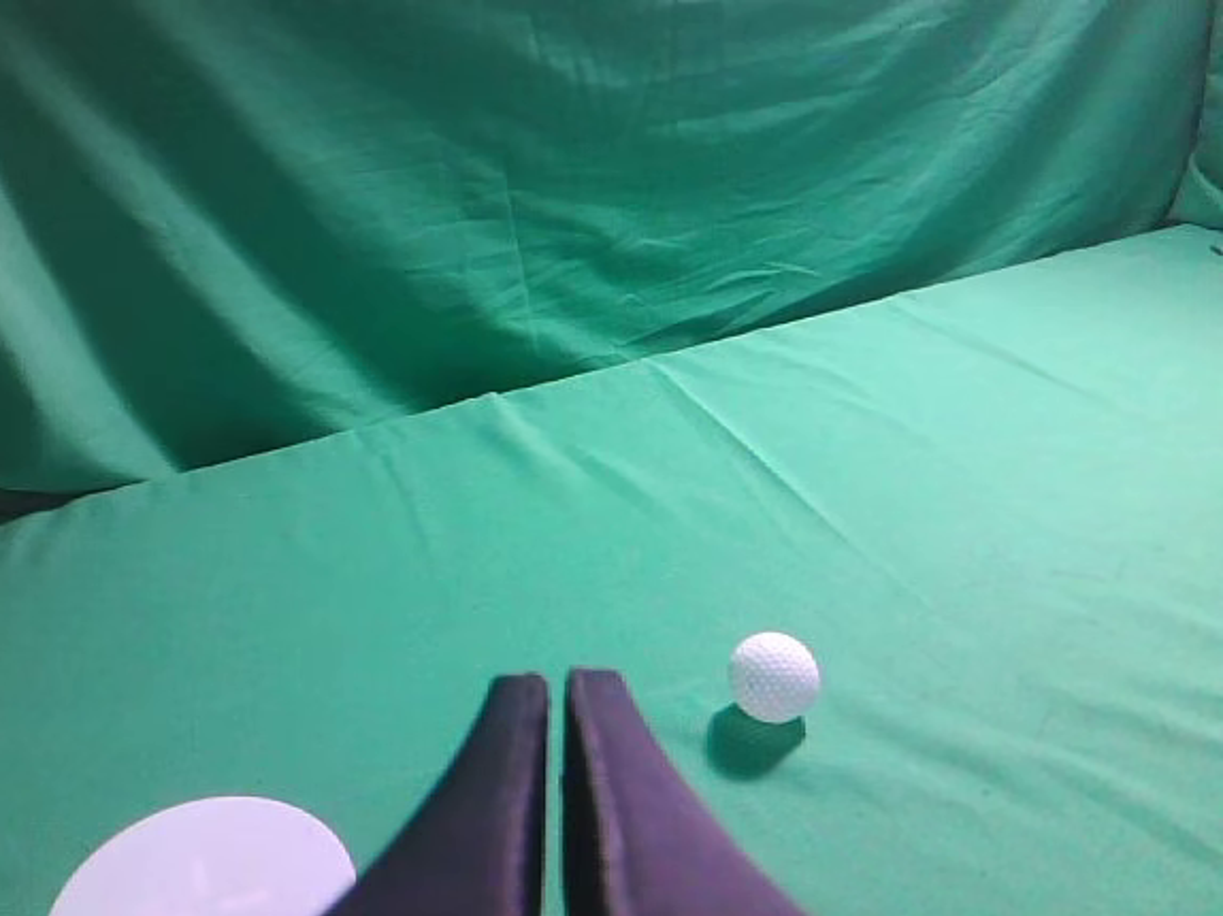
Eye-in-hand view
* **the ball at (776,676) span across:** 3.8 centimeters
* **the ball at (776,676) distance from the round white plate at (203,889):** 25.4 centimeters
